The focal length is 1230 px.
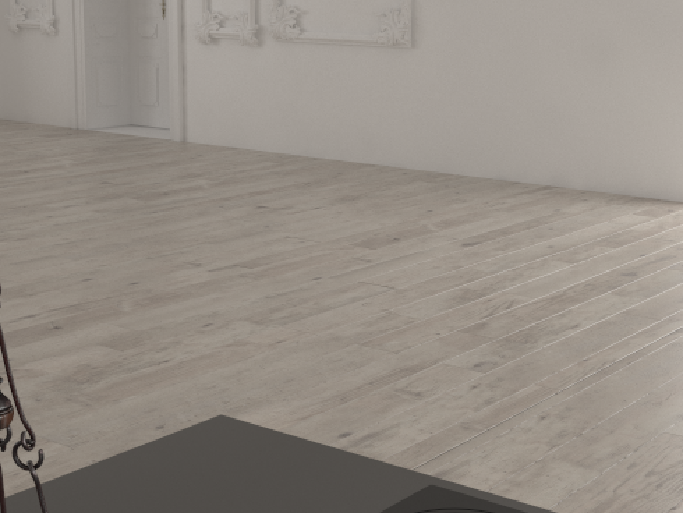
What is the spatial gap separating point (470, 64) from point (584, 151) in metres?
1.20

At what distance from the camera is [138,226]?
306 inches

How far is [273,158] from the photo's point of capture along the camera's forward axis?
35.1 ft

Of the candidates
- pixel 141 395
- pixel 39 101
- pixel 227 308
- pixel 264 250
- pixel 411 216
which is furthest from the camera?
pixel 39 101

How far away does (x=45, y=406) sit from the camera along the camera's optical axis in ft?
14.9

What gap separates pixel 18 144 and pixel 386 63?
365 cm

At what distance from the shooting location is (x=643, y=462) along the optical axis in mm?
3973

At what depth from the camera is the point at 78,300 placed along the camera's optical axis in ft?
19.7

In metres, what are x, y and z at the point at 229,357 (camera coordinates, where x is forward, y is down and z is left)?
(5.10, 0.41, 0.45)

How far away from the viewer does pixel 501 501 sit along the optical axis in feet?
5.06

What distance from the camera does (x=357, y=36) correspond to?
1019 centimetres

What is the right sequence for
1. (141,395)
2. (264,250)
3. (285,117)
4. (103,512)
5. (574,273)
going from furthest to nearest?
(285,117) > (264,250) > (574,273) > (141,395) > (103,512)

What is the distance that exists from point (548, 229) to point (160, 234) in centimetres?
238

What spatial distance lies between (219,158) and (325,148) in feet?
2.99

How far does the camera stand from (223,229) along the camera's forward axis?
768cm

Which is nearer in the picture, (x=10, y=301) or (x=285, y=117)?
(x=10, y=301)

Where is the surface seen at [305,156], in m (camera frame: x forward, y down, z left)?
(10.80, -0.87, 0.31)

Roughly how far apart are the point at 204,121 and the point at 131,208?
3.33m

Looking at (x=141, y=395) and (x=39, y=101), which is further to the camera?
(x=39, y=101)

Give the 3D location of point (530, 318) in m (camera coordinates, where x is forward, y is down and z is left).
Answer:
(5.66, 0.29, -0.87)

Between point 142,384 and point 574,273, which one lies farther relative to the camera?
point 574,273

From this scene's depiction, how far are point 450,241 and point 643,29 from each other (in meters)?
2.50

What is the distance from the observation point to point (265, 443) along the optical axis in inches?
68.5
